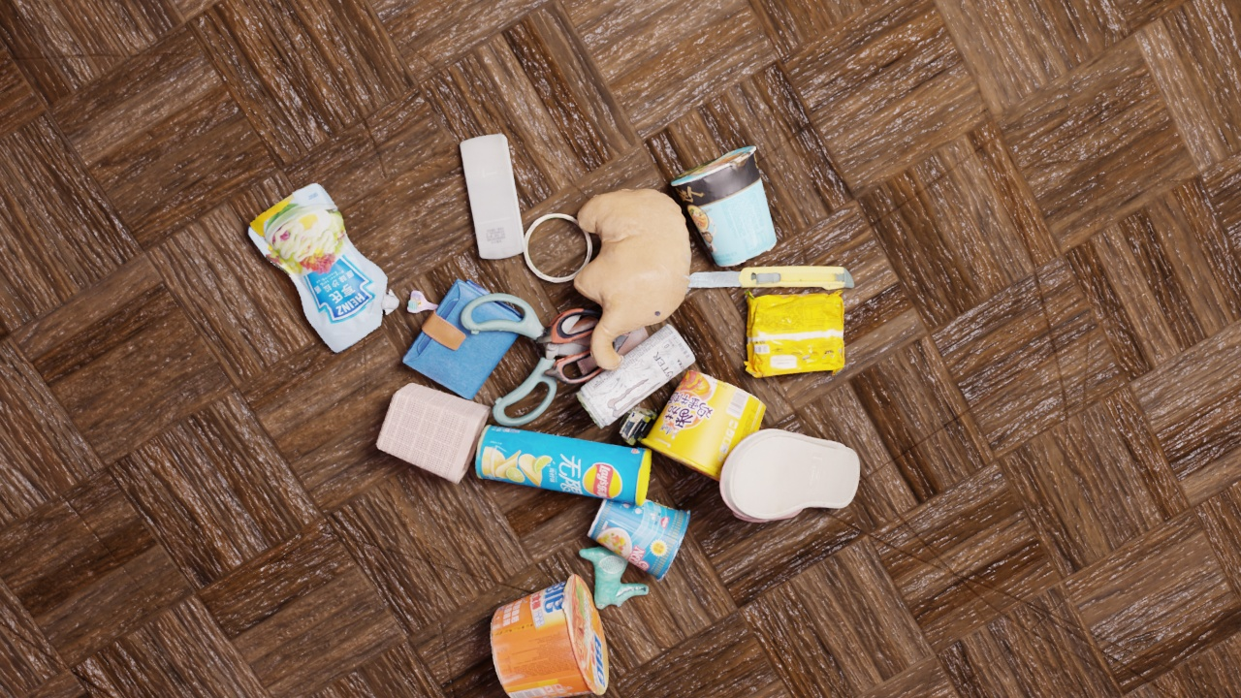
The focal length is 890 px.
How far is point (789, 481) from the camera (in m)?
1.064
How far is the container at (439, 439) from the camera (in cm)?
111.0
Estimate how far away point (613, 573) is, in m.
1.163
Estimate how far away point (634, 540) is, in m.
1.091
